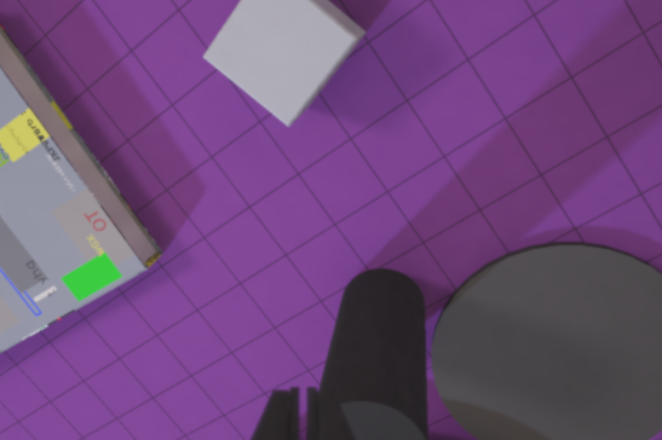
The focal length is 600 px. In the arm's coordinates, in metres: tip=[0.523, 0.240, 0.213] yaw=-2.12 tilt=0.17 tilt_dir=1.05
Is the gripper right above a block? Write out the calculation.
Block: at (283, 42)
Going straight down, the gripper lands at: (372, 167)
Gap right in the image ≈ -0.027 m
Gap up in the image ≈ 0.048 m
Image right, in the arm's axes = (cos(yaw), sin(yaw)) = (cos(-2.12), sin(-2.12)) = (-0.522, -0.853)
Image up, in the arm's axes = (-sin(yaw), cos(yaw)) = (0.853, -0.522)
Move = gap right * image right + gap up * image up = -0.027 * (-0.522, -0.853) + 0.048 * (0.853, -0.522) = (0.055, -0.002) m
Goal = tip + move = (0.523, 0.240) + (0.055, -0.002) = (0.578, 0.238) m
Distance to move = sqrt(0.055^2 + (-0.002)^2) = 0.055 m
Lined up (within 0.02 m)? 0.055 >= 0.02, so no
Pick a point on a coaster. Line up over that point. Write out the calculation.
Coaster: at (564, 353)
Going straight down, the gripper lands at: (372, 167)
Gap right in the image ≈ 0.081 m
Gap up in the image ≈ -0.073 m
Image right, in the arm's axes = (cos(yaw), sin(yaw)) = (cos(-2.12), sin(-2.12)) = (-0.522, -0.853)
Image up, in the arm's axes = (-sin(yaw), cos(yaw)) = (0.853, -0.522)
Move = gap right * image right + gap up * image up = 0.081 * (-0.522, -0.853) + (-0.073) * (0.853, -0.522) = (-0.105, -0.031) m
Goal = tip + move = (0.523, 0.240) + (-0.105, -0.031) = (0.418, 0.209) m
Distance to move = sqrt((-0.105)^2 + (-0.031)^2) = 0.109 m
Already lined up (within 0.02 m)? 0.109 >= 0.02, so no
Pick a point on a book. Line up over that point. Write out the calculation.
Book: at (5, 202)
Going straight down, the gripper lands at: (372, 167)
Gap right in the image ≈ -0.148 m
Gap up in the image ≈ -0.018 m
Image right, in the arm's axes = (cos(yaw), sin(yaw)) = (cos(-2.12), sin(-2.12)) = (-0.522, -0.853)
Image up, in the arm's axes = (-sin(yaw), cos(yaw)) = (0.853, -0.522)
Move = gap right * image right + gap up * image up = -0.148 * (-0.522, -0.853) + (-0.018) * (0.853, -0.522) = (0.062, 0.136) m
Goal = tip + move = (0.523, 0.240) + (0.062, 0.136) = (0.585, 0.376) m
Distance to move = sqrt(0.062^2 + 0.136^2) = 0.149 m
Already lined up (within 0.02 m)? 0.149 >= 0.02, so no
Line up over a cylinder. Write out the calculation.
Cylinder: at (383, 376)
Going straight down, the gripper lands at: (372, 167)
Gap right in the image ≈ 0.011 m
Gap up in the image ≈ -0.044 m
Image right, in the arm's axes = (cos(yaw), sin(yaw)) = (cos(-2.12), sin(-2.12)) = (-0.522, -0.853)
Image up, in the arm's axes = (-sin(yaw), cos(yaw)) = (0.853, -0.522)
Move = gap right * image right + gap up * image up = 0.011 * (-0.522, -0.853) + (-0.044) * (0.853, -0.522) = (-0.043, 0.014) m
Goal = tip + move = (0.523, 0.240) + (-0.043, 0.014) = (0.480, 0.254) m
Distance to move = sqrt((-0.043)^2 + 0.014^2) = 0.045 m
Already lined up (within 0.02 m)? 0.045 >= 0.02, so no
